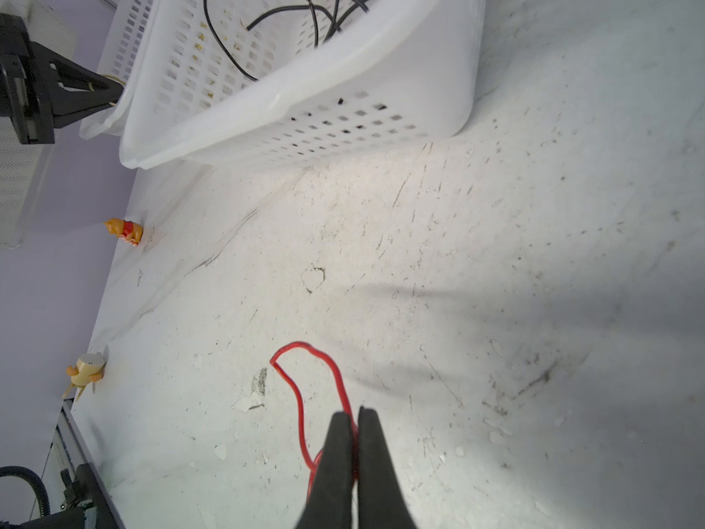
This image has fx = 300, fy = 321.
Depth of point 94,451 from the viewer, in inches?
It's roughly 16.4 in from the lens.
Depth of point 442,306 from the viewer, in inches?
It's roughly 6.1 in from the lens.
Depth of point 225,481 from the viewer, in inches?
It's roughly 9.2 in from the lens.
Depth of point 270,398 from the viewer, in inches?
It's roughly 8.7 in from the lens.
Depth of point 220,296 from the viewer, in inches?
It's roughly 11.5 in from the lens.
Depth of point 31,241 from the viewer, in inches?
It's roughly 20.2 in from the lens.
